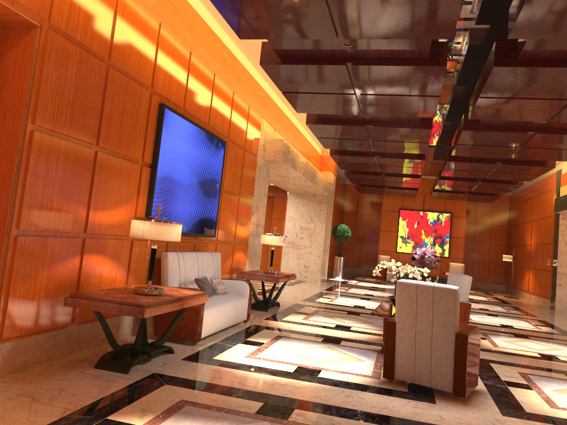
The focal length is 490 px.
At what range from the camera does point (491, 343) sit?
7.19 meters

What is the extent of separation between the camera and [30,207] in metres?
3.73

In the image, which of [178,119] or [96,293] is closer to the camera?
[96,293]

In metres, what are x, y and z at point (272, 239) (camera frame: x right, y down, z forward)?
(-0.19, 0.78, 8.23)

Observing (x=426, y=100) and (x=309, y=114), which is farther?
(x=309, y=114)

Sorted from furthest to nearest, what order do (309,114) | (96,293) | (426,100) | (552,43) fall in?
(309,114) → (426,100) → (552,43) → (96,293)

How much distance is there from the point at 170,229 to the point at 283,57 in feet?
8.83

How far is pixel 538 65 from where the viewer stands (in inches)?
204

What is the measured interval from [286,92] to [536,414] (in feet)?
15.9

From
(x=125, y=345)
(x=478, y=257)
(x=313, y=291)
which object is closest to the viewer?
(x=125, y=345)

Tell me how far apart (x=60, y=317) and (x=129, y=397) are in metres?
1.13

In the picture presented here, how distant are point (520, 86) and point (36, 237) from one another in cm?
534

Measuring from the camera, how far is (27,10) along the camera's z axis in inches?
141

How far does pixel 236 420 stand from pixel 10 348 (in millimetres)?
1842

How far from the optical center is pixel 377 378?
4643 millimetres

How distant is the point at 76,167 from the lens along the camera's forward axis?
165 inches

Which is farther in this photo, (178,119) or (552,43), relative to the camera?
(178,119)

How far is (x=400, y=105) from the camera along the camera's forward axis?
7023 millimetres

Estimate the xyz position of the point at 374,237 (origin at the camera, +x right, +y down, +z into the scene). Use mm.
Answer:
(4024, 1992, 21809)

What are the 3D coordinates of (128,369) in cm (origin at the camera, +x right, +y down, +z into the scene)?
(-127, 144, 401)

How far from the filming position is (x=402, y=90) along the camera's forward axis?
6.36 m

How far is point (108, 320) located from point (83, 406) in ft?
5.84

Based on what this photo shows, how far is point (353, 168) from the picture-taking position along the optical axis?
13.2 m
